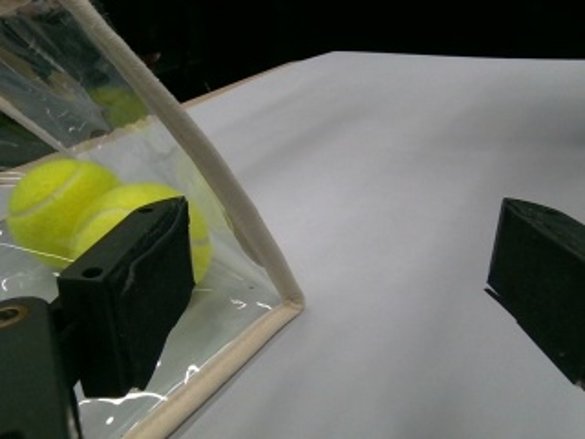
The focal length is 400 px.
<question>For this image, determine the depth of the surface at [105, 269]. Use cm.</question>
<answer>The surface at [105, 269] sits 7.0 cm from the camera.</answer>
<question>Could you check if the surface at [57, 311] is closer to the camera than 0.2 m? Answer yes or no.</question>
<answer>Yes</answer>
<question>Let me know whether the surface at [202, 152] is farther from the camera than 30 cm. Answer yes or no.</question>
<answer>No</answer>
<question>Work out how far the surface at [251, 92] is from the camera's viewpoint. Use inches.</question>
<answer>From the lens, the surface at [251, 92] is about 22.2 in away.</answer>
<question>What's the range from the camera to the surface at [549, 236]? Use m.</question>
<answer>The distance between the lens and the surface at [549, 236] is 0.078 m.</answer>
